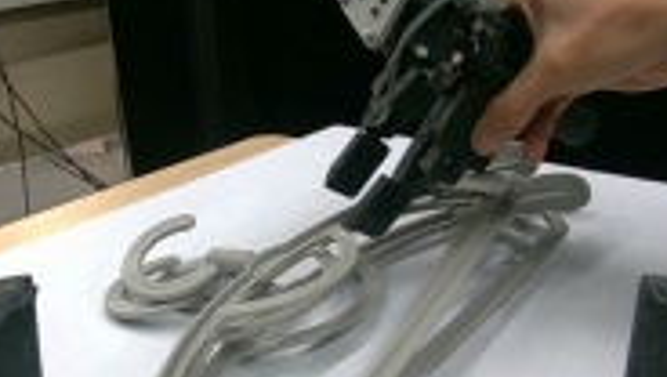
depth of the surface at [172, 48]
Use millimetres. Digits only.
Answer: 1574
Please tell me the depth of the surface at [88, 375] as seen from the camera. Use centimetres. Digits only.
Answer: 36.4
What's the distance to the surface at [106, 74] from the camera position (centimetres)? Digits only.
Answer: 190.6
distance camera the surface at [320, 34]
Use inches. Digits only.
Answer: 55.4
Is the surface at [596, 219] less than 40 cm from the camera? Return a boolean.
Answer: false
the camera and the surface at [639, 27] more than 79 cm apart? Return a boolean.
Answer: false
